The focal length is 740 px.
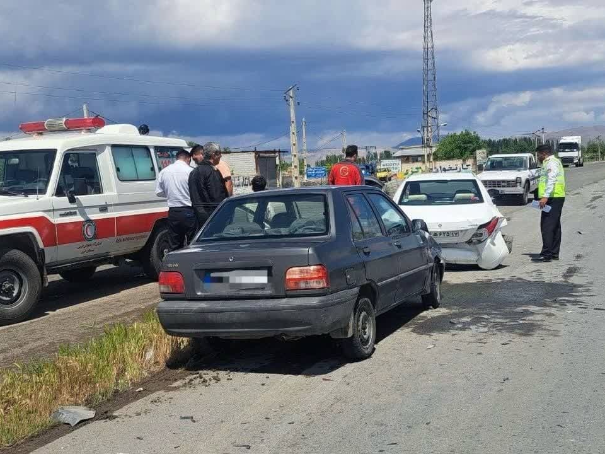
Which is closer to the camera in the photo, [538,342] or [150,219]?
[538,342]

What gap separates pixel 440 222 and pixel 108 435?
6997mm

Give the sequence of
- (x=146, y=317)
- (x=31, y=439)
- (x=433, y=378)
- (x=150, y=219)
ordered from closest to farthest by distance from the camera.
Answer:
(x=31, y=439) < (x=433, y=378) < (x=146, y=317) < (x=150, y=219)

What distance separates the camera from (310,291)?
5879 millimetres

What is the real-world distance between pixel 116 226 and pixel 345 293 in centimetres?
506

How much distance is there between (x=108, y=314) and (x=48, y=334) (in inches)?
40.5

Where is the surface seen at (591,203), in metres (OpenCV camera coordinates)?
(9.48, -0.75, 24.30)

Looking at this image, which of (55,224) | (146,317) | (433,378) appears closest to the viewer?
(433,378)

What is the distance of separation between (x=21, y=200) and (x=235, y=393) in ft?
14.9

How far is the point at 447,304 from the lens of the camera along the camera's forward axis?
28.8 feet

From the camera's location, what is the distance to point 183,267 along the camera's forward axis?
6195mm

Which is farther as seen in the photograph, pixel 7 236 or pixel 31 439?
pixel 7 236

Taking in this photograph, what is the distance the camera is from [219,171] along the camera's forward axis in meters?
10.0

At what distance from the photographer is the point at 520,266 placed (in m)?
11.6

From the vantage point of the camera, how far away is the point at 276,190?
7054mm

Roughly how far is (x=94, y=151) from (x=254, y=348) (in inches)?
173

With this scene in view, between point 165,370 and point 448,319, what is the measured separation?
314cm

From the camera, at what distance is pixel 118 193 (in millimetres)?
10334

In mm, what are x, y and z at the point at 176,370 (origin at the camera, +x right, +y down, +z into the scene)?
(-1099, 1254, 6516)

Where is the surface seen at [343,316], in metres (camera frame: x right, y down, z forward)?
(0.33, 0.73, 6.04)

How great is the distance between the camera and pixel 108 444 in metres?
4.70

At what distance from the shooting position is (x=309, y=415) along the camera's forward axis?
5.07 metres

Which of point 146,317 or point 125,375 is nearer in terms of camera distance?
point 125,375
